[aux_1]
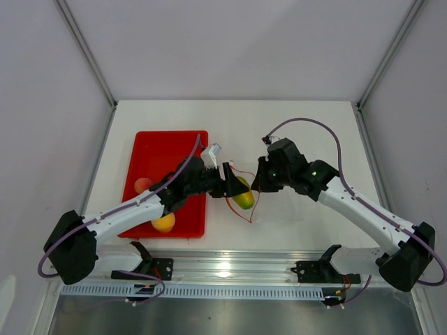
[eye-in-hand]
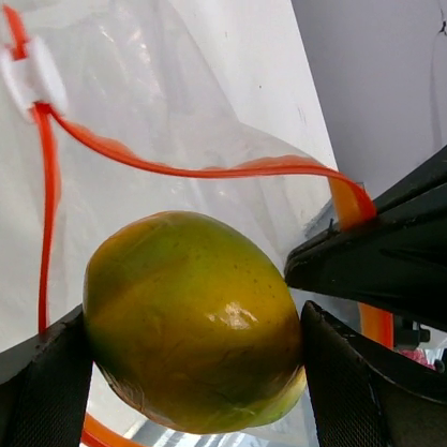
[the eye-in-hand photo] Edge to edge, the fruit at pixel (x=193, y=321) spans 5.9 centimetres.
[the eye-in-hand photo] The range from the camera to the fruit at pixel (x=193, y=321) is 10.7 centimetres.
